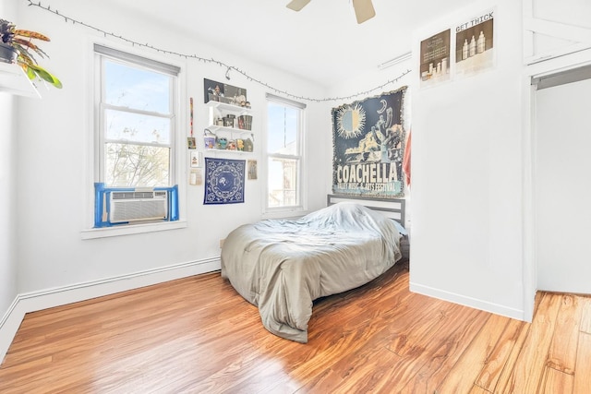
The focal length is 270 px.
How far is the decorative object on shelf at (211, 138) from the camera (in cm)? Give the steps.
Opposite edges: (208, 128), (208, 149)
Real size ~ 23.7 cm
Size in pixels = 149 - 128 = 21 px
Distance = focal length * real size / size in pixels = 270 * 23.7 / 21 = 304.7 cm
